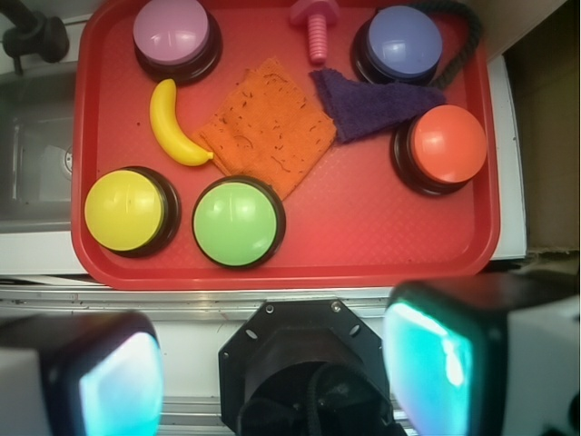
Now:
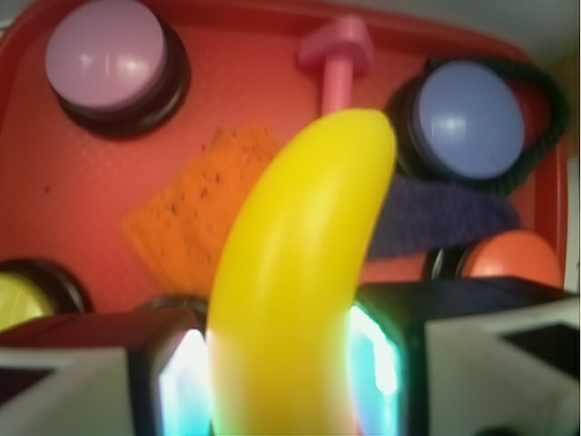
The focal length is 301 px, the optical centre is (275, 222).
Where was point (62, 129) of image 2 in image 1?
[142, 84]
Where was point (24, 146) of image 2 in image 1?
[118, 98]
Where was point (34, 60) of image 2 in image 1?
[113, 42]
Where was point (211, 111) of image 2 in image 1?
[238, 60]
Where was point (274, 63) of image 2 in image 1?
[275, 25]
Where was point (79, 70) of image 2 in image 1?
[158, 40]
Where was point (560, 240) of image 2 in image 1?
[486, 114]
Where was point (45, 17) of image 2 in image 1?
[117, 13]
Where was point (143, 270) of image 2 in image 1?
[209, 164]
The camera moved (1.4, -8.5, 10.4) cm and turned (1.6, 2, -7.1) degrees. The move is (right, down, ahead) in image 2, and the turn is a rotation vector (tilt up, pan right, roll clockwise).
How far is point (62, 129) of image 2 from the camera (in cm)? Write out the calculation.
In image 1: (142, 84)
Lens distortion: too large to triangulate
Estimated depth: about 18.5 cm
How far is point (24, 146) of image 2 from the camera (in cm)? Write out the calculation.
In image 1: (118, 98)
Lens distortion: too large to triangulate
Estimated depth: about 18.2 cm
